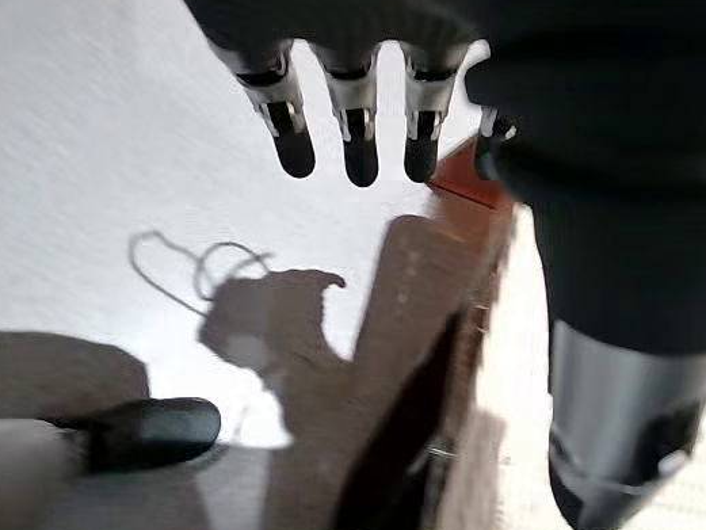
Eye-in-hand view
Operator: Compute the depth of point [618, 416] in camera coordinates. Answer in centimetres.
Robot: roughly 6.7 centimetres
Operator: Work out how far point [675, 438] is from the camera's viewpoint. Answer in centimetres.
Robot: roughly 6.6 centimetres
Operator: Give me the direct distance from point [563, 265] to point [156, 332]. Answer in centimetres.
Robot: roughly 57.1 centimetres
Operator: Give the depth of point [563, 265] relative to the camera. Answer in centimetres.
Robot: roughly 6.2 centimetres
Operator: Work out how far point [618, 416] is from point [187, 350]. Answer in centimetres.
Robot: roughly 55.5 centimetres
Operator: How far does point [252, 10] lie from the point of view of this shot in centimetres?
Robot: roughly 8.2 centimetres
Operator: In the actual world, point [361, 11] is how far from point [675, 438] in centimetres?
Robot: roughly 8.9 centimetres
